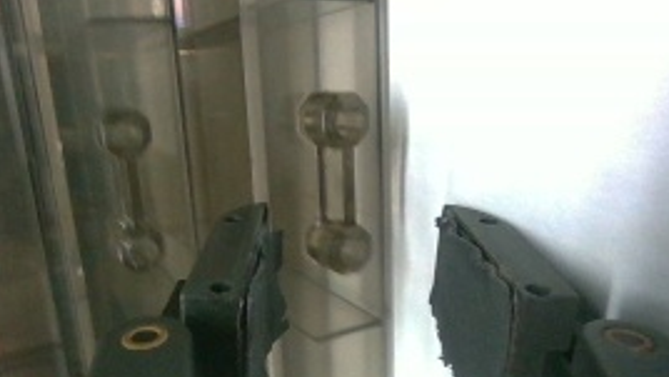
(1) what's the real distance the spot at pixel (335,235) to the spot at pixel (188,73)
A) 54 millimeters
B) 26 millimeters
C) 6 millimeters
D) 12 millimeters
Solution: A) 54 millimeters
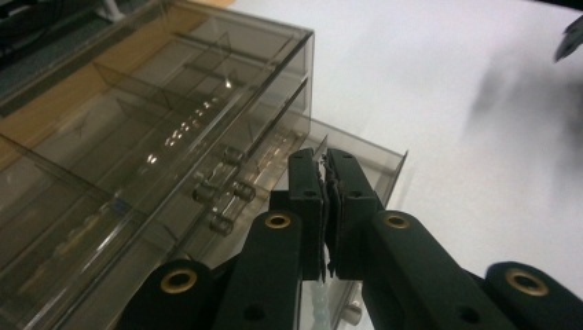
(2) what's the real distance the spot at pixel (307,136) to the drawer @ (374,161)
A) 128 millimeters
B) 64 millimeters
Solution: B) 64 millimeters
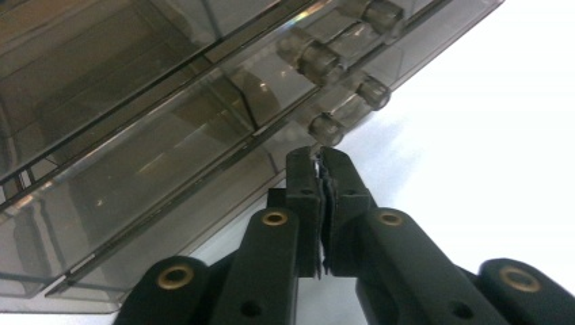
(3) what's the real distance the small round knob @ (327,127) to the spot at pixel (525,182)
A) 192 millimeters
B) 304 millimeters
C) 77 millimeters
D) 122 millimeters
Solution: C) 77 millimeters
